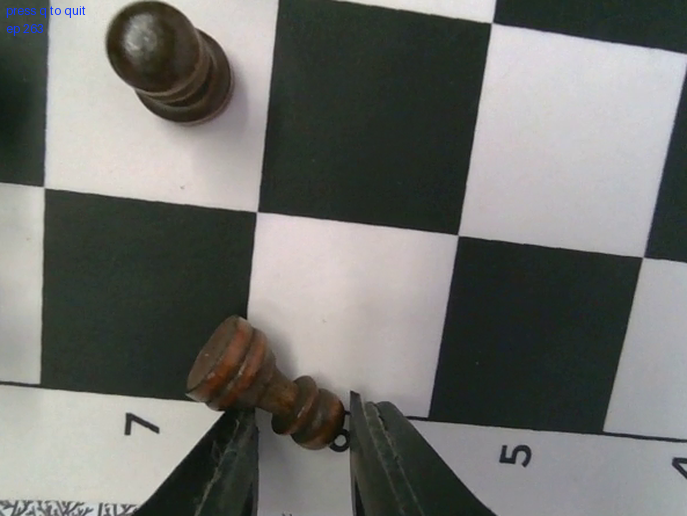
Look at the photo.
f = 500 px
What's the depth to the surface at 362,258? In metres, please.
0.092 meters
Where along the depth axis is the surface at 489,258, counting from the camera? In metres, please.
0.096 meters
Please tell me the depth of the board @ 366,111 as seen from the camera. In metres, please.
0.088 meters
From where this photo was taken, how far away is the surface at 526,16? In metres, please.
0.088 meters
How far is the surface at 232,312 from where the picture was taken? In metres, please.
0.091 meters
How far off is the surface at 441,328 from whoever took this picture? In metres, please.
0.097 meters
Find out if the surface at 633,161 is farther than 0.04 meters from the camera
yes
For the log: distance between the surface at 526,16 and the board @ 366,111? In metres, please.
0.032 meters
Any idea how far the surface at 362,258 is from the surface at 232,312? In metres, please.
0.026 meters
